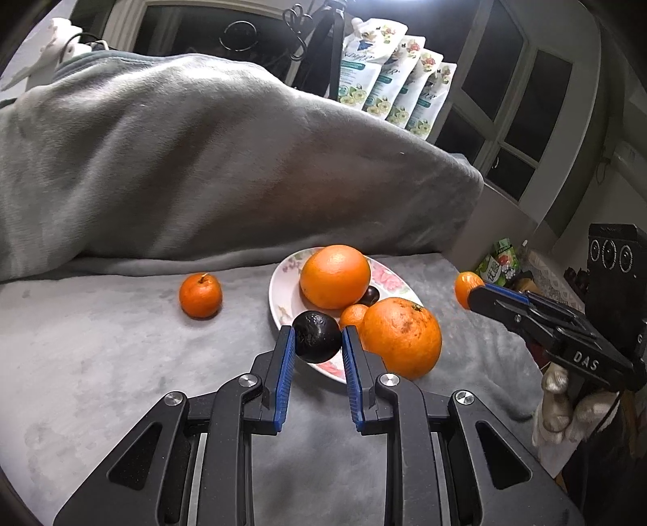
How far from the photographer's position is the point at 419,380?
0.735ft

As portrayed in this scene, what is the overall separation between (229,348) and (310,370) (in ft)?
0.237

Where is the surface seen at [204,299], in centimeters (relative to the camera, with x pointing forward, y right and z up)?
(19.4, -9.7, -2.6)

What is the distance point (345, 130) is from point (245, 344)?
22.8 centimetres

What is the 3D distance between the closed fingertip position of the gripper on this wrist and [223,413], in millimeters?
75

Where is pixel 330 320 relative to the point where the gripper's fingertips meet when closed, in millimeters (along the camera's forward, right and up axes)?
(-8, 6, 9)

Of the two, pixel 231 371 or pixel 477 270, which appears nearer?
pixel 231 371

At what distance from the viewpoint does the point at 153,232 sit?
8.38 inches

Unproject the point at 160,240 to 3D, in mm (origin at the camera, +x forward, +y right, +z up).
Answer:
(223, -166, 30)

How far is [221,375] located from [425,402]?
15.8 cm

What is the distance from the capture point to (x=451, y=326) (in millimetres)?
310

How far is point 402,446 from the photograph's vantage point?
0.050 metres

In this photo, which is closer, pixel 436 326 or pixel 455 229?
pixel 436 326

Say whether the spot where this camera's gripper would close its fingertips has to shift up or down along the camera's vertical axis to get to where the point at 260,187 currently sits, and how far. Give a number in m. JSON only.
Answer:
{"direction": "up", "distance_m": 0.112}

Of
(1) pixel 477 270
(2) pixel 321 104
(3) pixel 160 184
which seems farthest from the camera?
(1) pixel 477 270

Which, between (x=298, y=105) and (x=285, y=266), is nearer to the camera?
(x=298, y=105)

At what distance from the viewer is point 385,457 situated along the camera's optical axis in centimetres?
15.4

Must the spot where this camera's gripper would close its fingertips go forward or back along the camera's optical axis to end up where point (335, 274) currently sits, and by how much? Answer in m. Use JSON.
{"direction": "forward", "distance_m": 0.097}

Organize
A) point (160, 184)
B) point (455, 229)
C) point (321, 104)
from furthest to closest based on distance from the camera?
point (455, 229) → point (321, 104) → point (160, 184)

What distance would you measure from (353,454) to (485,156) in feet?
6.935

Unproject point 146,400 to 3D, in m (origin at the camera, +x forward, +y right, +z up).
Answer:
(0.131, -0.127, -0.097)

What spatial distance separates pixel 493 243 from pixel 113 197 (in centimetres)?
89.9

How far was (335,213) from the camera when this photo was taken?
30.1 centimetres

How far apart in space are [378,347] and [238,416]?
0.425ft

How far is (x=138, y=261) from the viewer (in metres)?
0.217

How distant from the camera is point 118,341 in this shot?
152 millimetres

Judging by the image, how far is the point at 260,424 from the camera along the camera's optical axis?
2.58 inches
